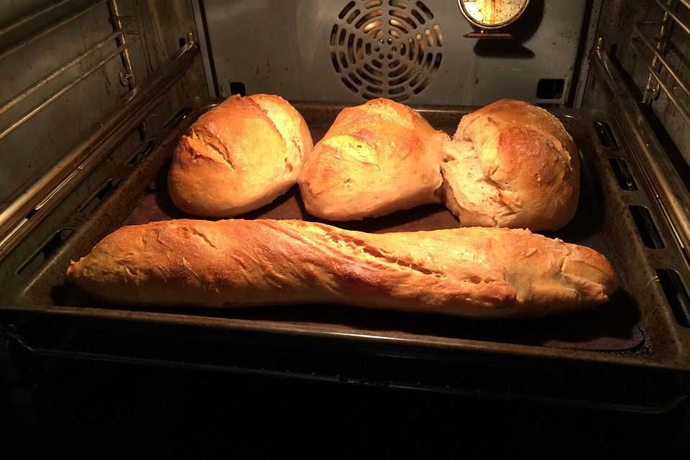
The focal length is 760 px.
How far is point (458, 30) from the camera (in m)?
0.633
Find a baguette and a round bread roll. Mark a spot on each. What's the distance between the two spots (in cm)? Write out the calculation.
Baguette: at (343, 267), depth ≈ 48.8 cm
Round bread roll: at (373, 164), depth ≈ 56.4 cm
Gap in the image plane ≈ 7.6 cm
Depth gap = 56.4 - 48.8 = 7.6 cm
Straight-line distance = sqrt(gap in the image plane^2 + depth gap^2) = sqrt(7.6^2 + 7.6^2) = 10.7 cm
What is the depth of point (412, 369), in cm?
52.1
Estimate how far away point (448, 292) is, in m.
0.480
